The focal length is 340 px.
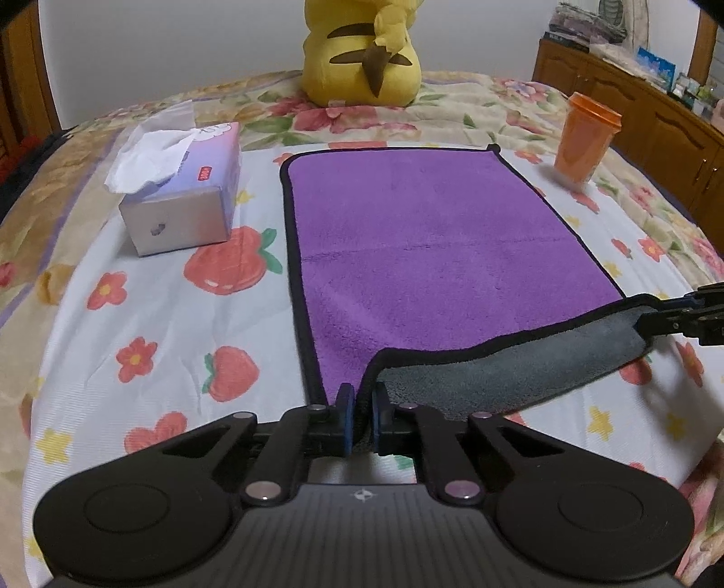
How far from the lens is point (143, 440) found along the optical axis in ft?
0.51

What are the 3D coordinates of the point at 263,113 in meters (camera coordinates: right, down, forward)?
(-0.193, -0.380, 0.537)

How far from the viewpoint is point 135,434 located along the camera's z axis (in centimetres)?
15.6

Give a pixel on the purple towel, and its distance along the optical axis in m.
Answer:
(435, 253), 0.266 m

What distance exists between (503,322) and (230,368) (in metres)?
0.19

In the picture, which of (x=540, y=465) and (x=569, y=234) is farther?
(x=569, y=234)

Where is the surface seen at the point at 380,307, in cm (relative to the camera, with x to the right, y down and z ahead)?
(1.0, -0.4, 22.7)

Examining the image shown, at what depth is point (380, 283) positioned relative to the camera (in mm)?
241

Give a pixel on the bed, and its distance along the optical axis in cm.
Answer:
[150, 326], 20.4 cm

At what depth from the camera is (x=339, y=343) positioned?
203 mm

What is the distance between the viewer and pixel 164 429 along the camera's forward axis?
0.16m

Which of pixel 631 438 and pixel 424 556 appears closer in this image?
pixel 424 556

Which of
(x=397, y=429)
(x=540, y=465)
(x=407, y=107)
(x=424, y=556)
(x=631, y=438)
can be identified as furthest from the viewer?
(x=407, y=107)

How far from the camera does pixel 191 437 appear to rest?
0.08 metres

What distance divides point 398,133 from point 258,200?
11.73 inches

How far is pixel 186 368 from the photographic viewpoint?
188mm

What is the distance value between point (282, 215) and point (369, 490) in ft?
0.89

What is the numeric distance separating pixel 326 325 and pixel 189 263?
132mm

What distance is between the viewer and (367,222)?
0.28 meters
